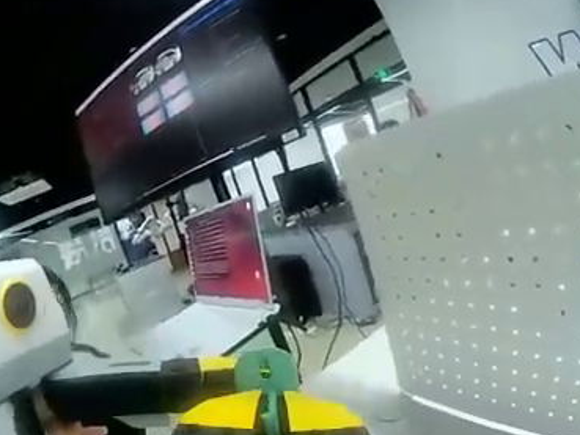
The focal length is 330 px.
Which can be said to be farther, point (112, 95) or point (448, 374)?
point (112, 95)

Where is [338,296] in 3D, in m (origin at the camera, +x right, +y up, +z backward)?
(0.400, -0.632, -2.630)

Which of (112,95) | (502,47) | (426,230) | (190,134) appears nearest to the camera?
(426,230)

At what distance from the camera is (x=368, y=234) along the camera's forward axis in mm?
402

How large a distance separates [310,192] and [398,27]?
174.8cm

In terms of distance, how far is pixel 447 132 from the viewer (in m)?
0.270

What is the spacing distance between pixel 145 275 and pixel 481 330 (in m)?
4.305

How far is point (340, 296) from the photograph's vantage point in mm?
2644

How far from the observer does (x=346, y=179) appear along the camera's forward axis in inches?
15.85

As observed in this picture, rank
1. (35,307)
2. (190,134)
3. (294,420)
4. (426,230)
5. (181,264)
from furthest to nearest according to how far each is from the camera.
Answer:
(181,264)
(190,134)
(426,230)
(35,307)
(294,420)

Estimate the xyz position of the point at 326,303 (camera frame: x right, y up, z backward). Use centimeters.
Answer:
(30.8, -71.9, -271.0)

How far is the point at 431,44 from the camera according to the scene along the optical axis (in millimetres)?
2342

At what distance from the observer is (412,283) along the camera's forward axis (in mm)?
364

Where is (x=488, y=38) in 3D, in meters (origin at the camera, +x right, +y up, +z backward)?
(1.575, 1.425, -2.003)

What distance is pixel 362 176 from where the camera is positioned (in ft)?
1.244

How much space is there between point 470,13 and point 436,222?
106.62 inches

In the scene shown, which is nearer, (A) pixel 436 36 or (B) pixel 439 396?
(B) pixel 439 396

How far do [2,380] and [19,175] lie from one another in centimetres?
531.1

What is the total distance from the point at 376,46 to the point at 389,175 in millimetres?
3873

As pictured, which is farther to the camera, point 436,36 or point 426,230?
point 436,36

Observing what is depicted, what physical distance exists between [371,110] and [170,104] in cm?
373.8

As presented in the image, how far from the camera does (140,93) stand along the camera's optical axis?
66.4 cm

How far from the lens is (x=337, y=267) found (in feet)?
8.677
